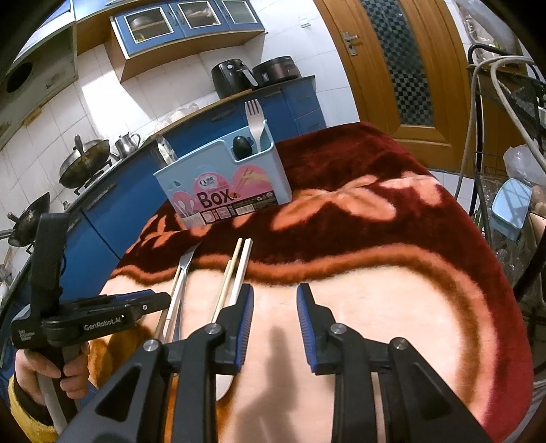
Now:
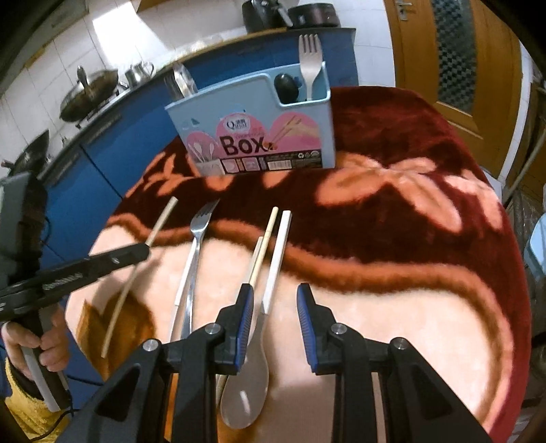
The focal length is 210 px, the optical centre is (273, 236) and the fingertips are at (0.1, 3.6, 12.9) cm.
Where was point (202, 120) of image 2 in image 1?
[182, 182]
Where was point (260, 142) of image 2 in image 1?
[226, 193]
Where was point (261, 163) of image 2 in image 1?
[231, 210]
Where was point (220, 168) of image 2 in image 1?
[201, 220]
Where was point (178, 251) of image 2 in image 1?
[170, 283]
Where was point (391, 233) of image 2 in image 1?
[331, 236]
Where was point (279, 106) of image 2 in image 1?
[235, 162]
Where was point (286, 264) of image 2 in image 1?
[248, 275]
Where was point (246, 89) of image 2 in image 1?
[210, 153]
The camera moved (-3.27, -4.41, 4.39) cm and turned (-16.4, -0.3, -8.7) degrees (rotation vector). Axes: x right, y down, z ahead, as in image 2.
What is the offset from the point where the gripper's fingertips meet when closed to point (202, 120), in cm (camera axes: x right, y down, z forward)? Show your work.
Same point in image 1: (182, 182)
Lens distortion: too large to triangulate
Estimated depth ≈ 19.9 cm
Right of the camera ≈ -7.9 cm
Down from the camera ≈ -13.0 cm
Offset = (right, down, depth) - fingertips = (-7.9, -13.0, 19.9) - (0.1, 3.6, 12.9) = (-8.0, -16.6, 7.0) cm
Between the fingers? no
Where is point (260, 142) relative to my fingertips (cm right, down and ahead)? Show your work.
Same point in image 1: (226, 193)
Lens distortion: small
Corrected for the turn = (226, 193) rotated by (16.4, 0.3, 8.7) degrees = (235, 117)
Parallax in x = 235 - 260 = -25 px
Pixels from centre = 235 - 273 = -38 px
Depth = (focal length · move right - pixels from centre · move ahead) / parallax = (210 · (-3.27) - (-38) · 4.39) / (-25) = (-686.7 - (-166.82)) / (-25) = -519.88 / (-25) = 20.8 cm
Right of the camera ≈ -1.4 cm
Down from the camera ≈ -10.1 cm
Offset = (right, down, depth) - fingertips = (-1.4, -10.1, 20.8) - (0.1, 3.6, 12.9) = (-1.5, -13.7, 7.9) cm
Between the fingers? no
